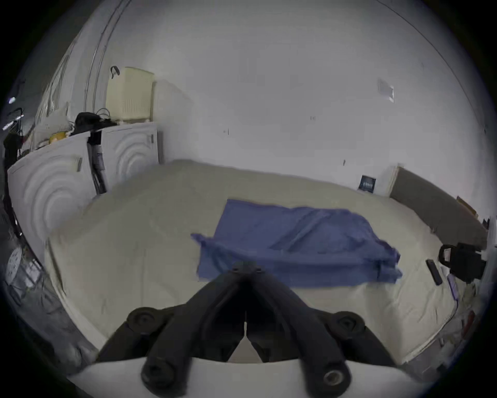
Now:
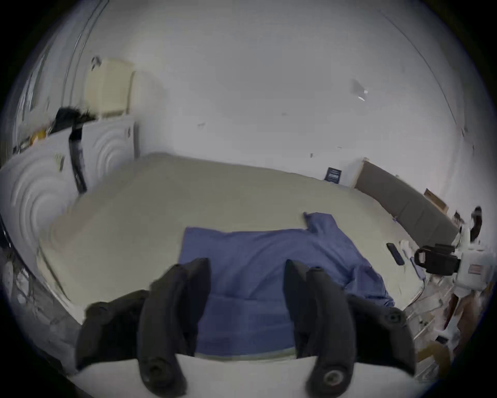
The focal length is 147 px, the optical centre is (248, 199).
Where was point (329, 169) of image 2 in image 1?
[363, 177]
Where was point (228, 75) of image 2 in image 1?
[252, 80]
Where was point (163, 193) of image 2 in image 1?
[181, 200]
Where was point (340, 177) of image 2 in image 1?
[375, 186]
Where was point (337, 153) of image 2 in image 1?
[370, 159]
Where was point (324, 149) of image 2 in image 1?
[357, 155]
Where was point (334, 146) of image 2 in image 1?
[367, 151]
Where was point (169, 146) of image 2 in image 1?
[194, 154]
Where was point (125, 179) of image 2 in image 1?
[145, 184]
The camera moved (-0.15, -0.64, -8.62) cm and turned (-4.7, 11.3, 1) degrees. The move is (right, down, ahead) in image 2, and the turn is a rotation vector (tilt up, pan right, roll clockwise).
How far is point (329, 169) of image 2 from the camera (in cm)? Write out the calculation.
In image 1: (363, 177)
Lens distortion: too large to triangulate
Depth ≈ 127.2 cm
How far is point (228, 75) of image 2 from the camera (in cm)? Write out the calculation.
In image 1: (252, 80)
Lens distortion: too large to triangulate
Depth ≈ 85.2 cm
